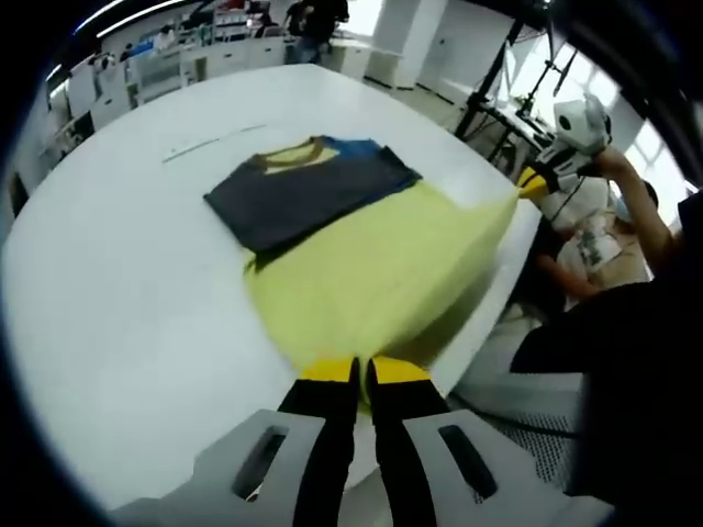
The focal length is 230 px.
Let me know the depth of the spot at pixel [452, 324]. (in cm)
26.4
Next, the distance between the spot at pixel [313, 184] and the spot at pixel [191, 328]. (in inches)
10.0
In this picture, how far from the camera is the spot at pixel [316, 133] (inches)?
16.8
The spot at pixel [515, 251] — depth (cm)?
37.3
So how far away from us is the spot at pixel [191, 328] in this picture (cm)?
18.5
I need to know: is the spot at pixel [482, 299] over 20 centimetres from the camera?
yep
